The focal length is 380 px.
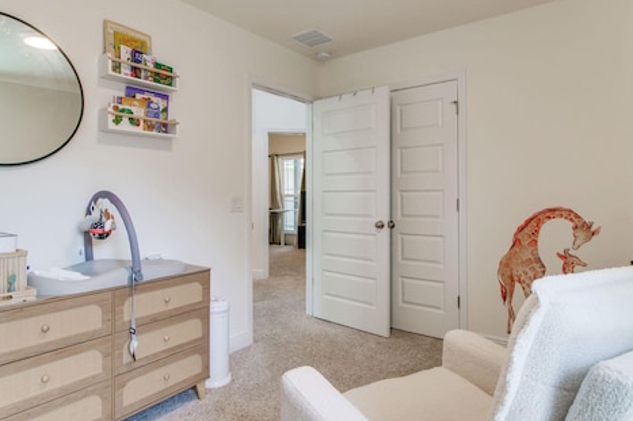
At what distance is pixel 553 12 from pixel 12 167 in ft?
11.3

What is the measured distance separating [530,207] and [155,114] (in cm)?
268

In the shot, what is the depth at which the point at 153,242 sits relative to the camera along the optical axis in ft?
8.04

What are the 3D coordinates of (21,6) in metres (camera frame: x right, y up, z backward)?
(-1.48, 1.03, -1.89)

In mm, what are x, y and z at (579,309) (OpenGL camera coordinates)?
(436, -163, -624)

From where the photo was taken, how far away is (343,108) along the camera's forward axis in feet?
11.4

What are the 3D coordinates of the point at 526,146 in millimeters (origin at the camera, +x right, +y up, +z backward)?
(1549, 472, -2745)

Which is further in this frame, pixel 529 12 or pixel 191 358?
pixel 529 12

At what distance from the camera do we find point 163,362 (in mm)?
2039

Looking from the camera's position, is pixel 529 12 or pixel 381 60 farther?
pixel 381 60

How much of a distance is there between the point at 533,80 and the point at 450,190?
39.0 inches

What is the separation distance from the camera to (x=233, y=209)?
2.95m

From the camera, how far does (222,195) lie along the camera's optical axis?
9.44 ft

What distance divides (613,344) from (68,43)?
8.50ft

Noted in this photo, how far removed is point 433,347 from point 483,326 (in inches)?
16.6

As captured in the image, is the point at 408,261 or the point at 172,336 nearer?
the point at 172,336

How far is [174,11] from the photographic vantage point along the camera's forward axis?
2549 mm

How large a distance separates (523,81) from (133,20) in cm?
271

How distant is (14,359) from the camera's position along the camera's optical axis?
152cm

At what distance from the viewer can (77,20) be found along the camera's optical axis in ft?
6.85

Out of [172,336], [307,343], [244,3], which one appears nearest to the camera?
[172,336]

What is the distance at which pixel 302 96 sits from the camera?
3.66 metres

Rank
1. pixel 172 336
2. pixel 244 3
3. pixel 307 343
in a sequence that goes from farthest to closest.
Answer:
pixel 307 343 → pixel 244 3 → pixel 172 336
